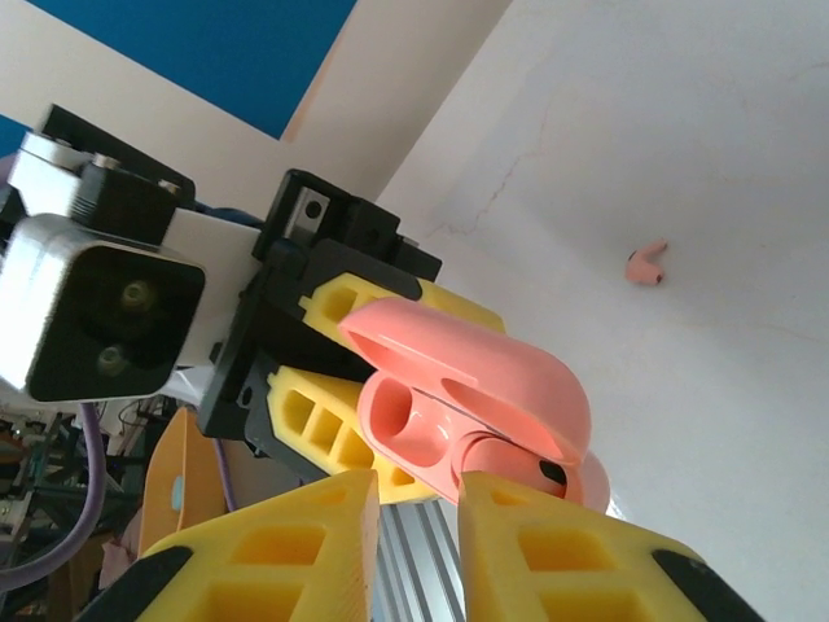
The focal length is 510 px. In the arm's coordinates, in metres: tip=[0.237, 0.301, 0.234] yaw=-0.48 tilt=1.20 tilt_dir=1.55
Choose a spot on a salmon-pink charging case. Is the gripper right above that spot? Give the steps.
Salmon-pink charging case: pixel (459, 398)
Going straight down, the gripper lands at: (800, 561)
Gap right in the picture ≈ 0.005 m (measured in the arm's xy plane; from this camera angle, the point appears left of the landing spot)
Gap up in the picture ≈ 0.018 m
Picture right, in the arm's axes = (cos(yaw), sin(yaw)) = (cos(-0.48), sin(-0.48)) = (0.887, -0.462)
Picture up, in the arm's axes = (-sin(yaw), cos(yaw)) = (0.462, 0.887)
Move = gap right × picture right + gap up × picture up = 0.005 × (0.887, -0.462) + 0.018 × (0.462, 0.887) = (0.013, 0.014) m
Target = tip + move = (0.237, 0.301) + (0.013, 0.014) = (0.250, 0.315) m
Length of the move = √(0.013² + 0.014²) = 0.019 m
Lined up (within 0.02 m)? 0.019 < 0.02, so yes
